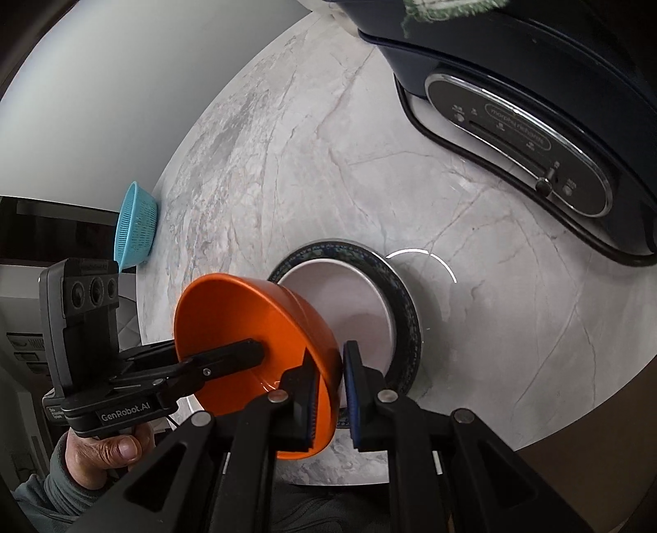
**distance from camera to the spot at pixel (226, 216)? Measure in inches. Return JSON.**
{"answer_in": 13.4}

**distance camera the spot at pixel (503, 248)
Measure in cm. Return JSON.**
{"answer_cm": 15.9}

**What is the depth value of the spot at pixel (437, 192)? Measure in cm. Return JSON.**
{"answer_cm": 18.9}

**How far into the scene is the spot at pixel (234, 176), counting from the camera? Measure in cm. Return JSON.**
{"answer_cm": 34.2}

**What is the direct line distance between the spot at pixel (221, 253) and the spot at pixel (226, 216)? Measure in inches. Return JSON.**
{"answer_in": 2.2}

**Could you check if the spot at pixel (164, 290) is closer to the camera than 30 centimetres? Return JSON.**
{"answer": false}

